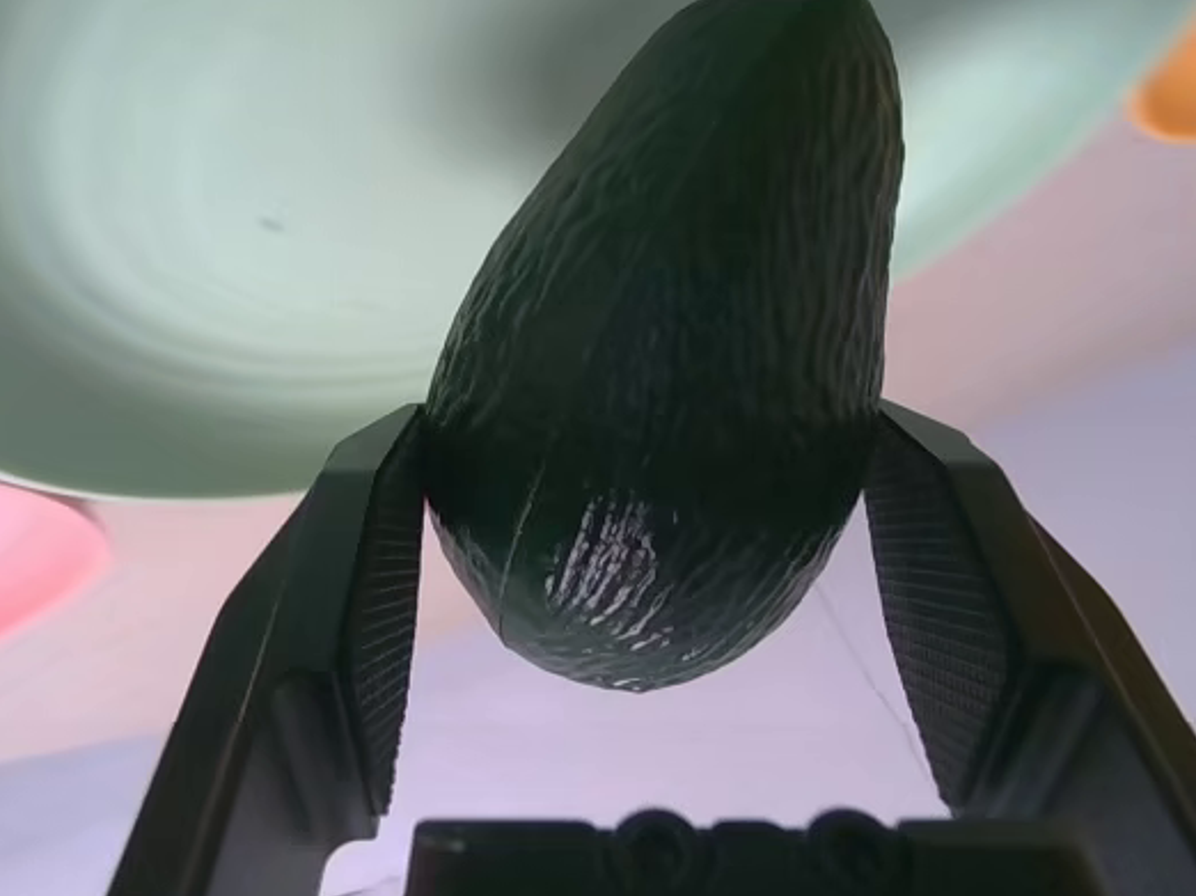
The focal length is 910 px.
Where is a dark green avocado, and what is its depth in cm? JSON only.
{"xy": [656, 390], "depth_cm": 10.0}
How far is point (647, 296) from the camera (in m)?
0.10
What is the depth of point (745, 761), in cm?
61.2
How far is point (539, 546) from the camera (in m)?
0.11
